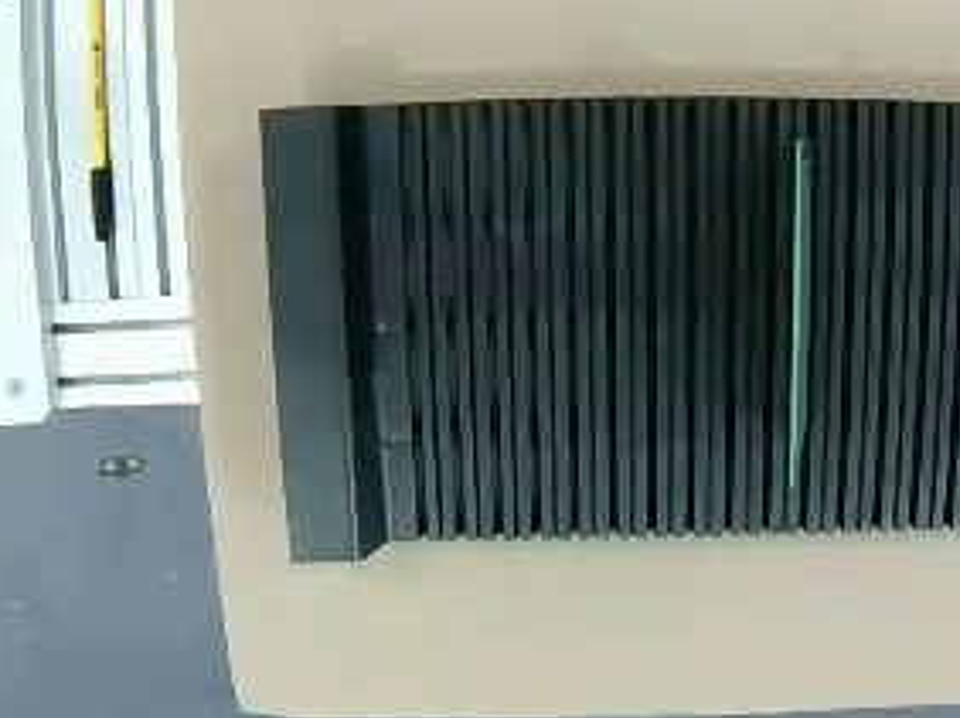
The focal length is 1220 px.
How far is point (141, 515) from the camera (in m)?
1.463
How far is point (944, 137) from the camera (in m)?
0.458
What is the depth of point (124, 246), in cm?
61.8
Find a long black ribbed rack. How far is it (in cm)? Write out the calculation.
Position in the image: (573, 314)
Opposite edges: (834, 104), (847, 530)
Span in pixels = sqrt((847 - 834)^2 + (530 - 104)^2) = 426 px
Real span: about 17.5 cm
Distance = focal length * real span / span in pixels = 1220 * 17.5 / 426 = 50.1 cm
